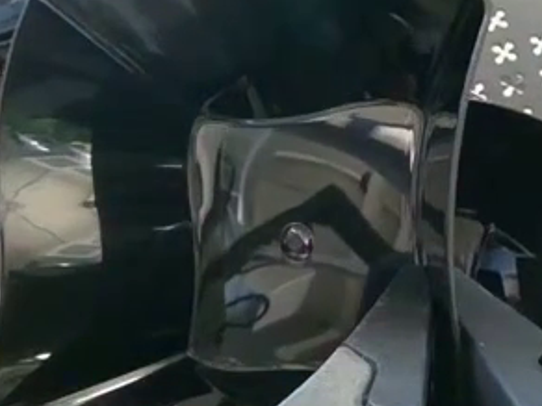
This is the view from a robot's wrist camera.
1. Between pixel x=116, y=319 and pixel x=405, y=62, what's closest to the camera?
[a] pixel x=405, y=62 [b] pixel x=116, y=319
a
2. What is the distance between the camera and pixel x=528, y=290?
[a] 13.5 cm [b] 6.3 cm [c] 2.9 cm [d] 28.9 cm
a
3. Does pixel x=283, y=345 sit beyond the 10 cm mark from the camera?
[a] No [b] Yes
b
4. What depth does the camera see pixel x=188, y=251 at?
[a] 7.2 cm [b] 14.5 cm [c] 1.8 cm [d] 3.6 cm
b
5. what is distance between pixel x=283, y=345 and pixel x=528, y=290
[a] 1.8 cm [b] 5.8 cm [c] 1.0 cm [d] 3.2 cm
b
6. camera to pixel x=240, y=78 distance pls
[a] 7.8 cm [b] 13.3 cm
b
7. I'd like to know the distance between pixel x=188, y=251 and pixel x=86, y=327.
2.6 cm
8. Has pixel x=86, y=327 got more than 9 cm of space between it and the camera?
[a] No [b] Yes
b
